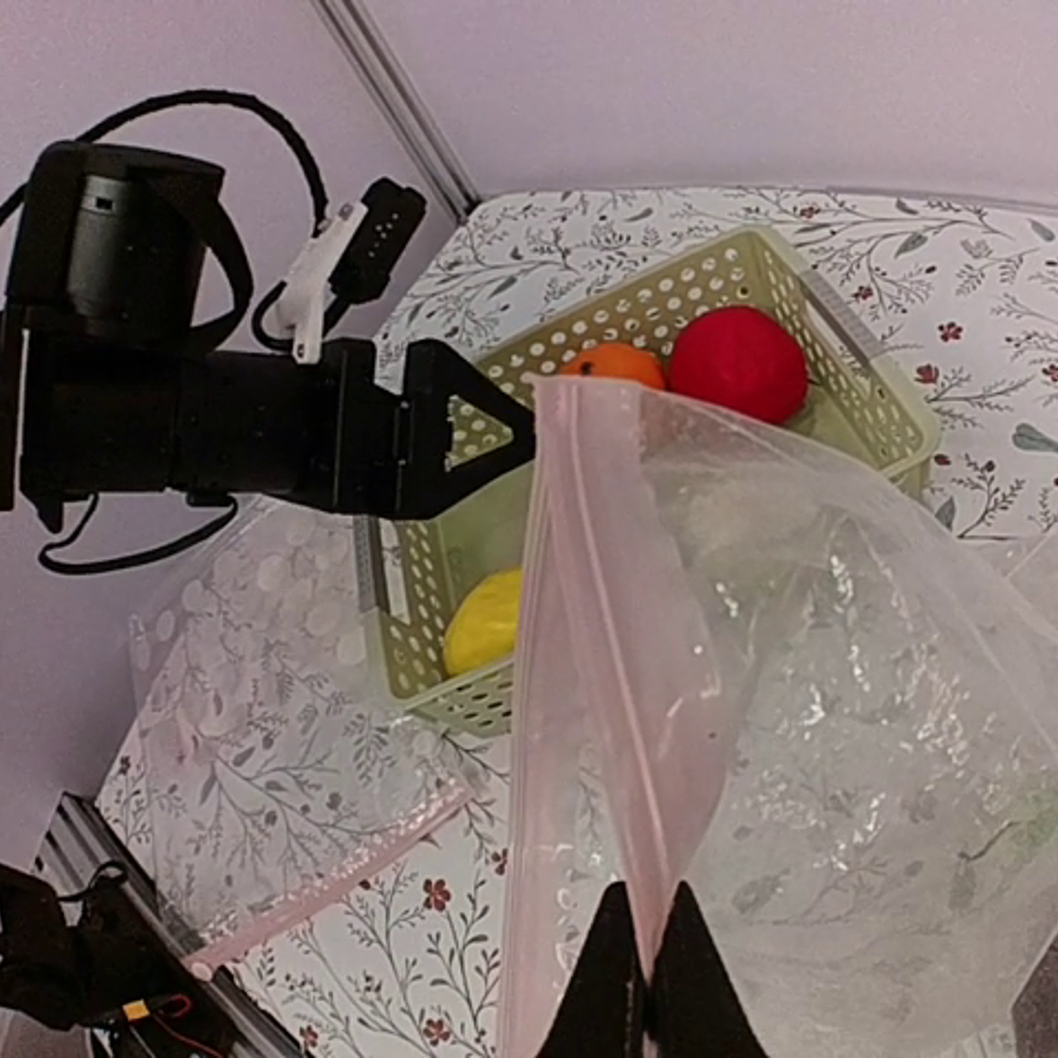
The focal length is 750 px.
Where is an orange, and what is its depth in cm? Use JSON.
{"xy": [627, 358], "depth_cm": 42.6}
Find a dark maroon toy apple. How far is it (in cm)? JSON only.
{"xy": [735, 358], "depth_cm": 39.4}
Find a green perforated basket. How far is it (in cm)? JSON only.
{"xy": [867, 408], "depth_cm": 38.3}
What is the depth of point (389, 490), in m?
0.264
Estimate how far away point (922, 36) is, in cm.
42.3
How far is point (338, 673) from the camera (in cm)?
46.7
